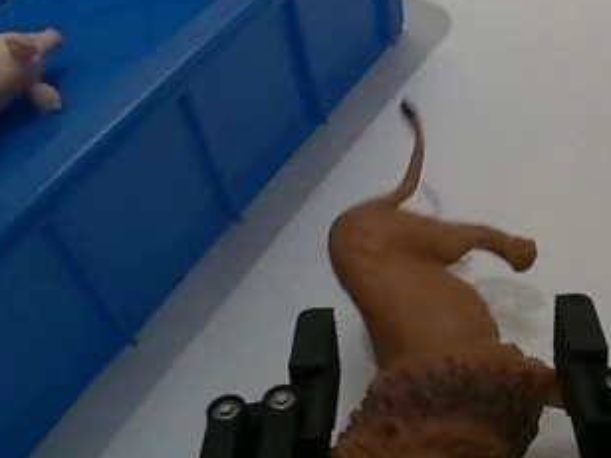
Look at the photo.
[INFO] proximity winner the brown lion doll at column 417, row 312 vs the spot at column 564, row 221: brown lion doll at column 417, row 312
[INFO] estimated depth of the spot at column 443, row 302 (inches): 6.6
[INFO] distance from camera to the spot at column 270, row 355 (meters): 0.222
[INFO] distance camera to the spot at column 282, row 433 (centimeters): 14.3
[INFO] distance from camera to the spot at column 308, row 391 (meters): 0.153
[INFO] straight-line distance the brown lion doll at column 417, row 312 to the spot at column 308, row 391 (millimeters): 30
